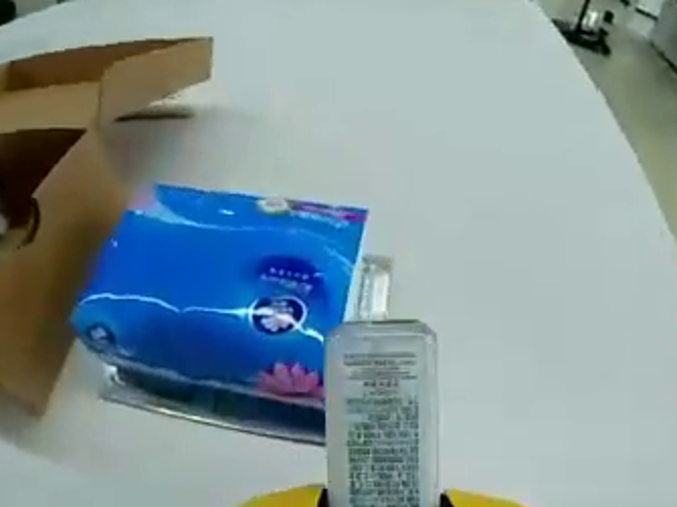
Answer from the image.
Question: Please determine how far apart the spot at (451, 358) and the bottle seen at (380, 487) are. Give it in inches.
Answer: 5.7 inches

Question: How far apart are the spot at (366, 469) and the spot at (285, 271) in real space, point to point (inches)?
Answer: 4.0 inches

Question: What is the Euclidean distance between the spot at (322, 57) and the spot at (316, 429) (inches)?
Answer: 15.9 inches

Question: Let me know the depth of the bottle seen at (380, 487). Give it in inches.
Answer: 3.5 inches

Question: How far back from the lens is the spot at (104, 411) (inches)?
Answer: 8.0 inches

